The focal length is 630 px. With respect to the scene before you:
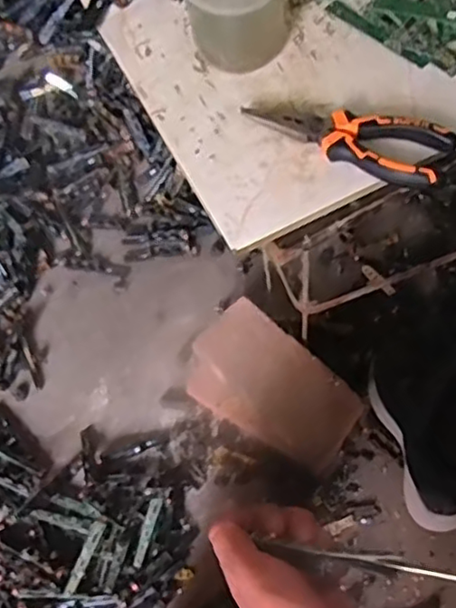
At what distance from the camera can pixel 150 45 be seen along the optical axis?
22.09 inches

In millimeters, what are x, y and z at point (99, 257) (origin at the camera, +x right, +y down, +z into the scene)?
(-188, -62, 989)

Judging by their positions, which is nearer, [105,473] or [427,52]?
[427,52]

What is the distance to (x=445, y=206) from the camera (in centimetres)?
97.0

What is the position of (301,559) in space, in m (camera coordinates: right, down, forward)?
(0.044, 0.152, 0.350)

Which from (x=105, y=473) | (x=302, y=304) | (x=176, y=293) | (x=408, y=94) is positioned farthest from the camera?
(x=176, y=293)

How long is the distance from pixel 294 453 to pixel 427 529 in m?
0.20

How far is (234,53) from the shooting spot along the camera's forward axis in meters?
0.52

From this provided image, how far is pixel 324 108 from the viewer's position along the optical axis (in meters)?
0.52

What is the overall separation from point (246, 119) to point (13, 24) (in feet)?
2.65

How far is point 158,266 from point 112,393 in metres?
0.20

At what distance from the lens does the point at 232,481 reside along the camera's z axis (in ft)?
2.65

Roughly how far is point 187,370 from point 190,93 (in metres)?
0.44

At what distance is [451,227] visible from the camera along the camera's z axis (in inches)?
36.26

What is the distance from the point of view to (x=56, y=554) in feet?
2.48

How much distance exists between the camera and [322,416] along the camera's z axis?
74.1 centimetres

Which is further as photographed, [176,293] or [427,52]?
[176,293]

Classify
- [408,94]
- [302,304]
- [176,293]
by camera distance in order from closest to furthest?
[408,94] → [302,304] → [176,293]

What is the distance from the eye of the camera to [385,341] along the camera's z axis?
852mm

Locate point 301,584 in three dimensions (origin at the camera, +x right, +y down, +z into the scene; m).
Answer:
(0.042, 0.163, 0.339)

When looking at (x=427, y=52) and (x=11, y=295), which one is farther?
(x=11, y=295)

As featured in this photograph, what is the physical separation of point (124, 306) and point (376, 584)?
0.53 m
